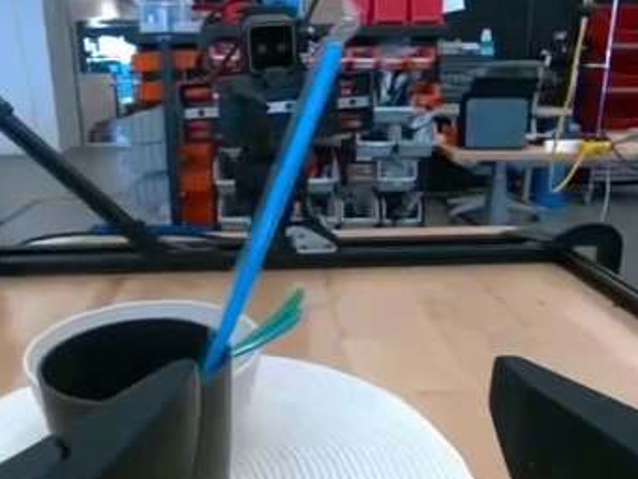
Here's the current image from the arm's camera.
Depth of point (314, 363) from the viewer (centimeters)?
51.3 cm
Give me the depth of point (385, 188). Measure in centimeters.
235.2 cm
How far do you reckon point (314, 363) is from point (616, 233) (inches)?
18.9 in
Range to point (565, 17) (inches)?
179.1 in
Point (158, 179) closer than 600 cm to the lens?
yes
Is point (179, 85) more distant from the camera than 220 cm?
yes
